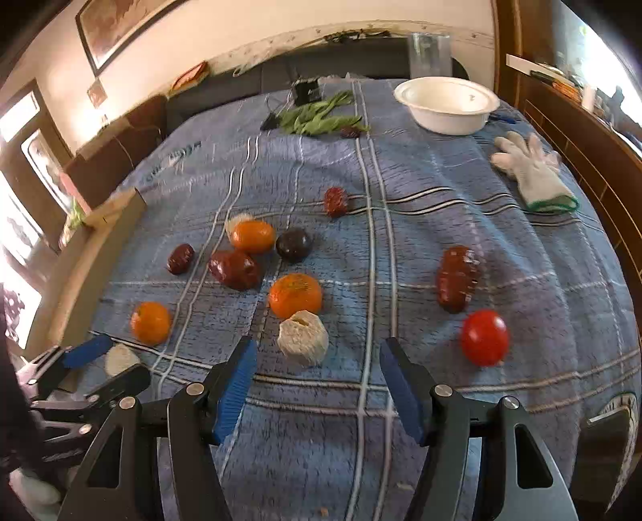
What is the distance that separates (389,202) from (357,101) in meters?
0.316

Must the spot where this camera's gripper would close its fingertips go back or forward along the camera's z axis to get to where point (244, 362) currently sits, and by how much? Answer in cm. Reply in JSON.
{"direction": "back", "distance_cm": 3.4}

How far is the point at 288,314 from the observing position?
141 mm

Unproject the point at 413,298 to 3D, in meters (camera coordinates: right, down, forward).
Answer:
(0.061, 0.014, 0.147)

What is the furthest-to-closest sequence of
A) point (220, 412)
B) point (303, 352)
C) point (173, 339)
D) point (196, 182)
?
point (196, 182) → point (173, 339) → point (303, 352) → point (220, 412)

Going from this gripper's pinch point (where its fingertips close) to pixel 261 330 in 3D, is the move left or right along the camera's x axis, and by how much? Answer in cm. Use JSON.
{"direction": "left", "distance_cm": 3.8}

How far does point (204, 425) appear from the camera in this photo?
0.058 metres

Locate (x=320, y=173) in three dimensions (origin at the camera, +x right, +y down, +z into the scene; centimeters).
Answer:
(0.3, -10.4, 23.5)

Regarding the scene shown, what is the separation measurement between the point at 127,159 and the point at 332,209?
173.2 centimetres

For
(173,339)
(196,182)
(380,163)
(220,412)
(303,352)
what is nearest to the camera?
(220,412)

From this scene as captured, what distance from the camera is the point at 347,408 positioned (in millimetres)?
115

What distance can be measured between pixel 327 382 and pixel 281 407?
1.19 inches

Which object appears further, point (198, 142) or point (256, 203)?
point (198, 142)

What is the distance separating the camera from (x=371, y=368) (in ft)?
0.419

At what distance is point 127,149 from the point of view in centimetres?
110.2

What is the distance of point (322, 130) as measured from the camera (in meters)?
0.292

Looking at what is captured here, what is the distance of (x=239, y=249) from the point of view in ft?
0.576

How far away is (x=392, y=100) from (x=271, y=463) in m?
0.512

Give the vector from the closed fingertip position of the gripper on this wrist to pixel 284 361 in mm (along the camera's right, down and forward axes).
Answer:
(-21, 14, 11)

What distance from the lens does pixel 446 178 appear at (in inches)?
7.67

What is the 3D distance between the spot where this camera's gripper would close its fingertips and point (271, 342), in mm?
36

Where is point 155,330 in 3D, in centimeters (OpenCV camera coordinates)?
(-12.1, 4.0, 15.2)

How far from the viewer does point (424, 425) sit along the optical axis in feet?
0.191

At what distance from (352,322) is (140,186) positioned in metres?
0.487

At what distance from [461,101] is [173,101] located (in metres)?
1.751

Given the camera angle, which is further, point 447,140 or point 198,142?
point 198,142

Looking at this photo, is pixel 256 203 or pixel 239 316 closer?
pixel 239 316
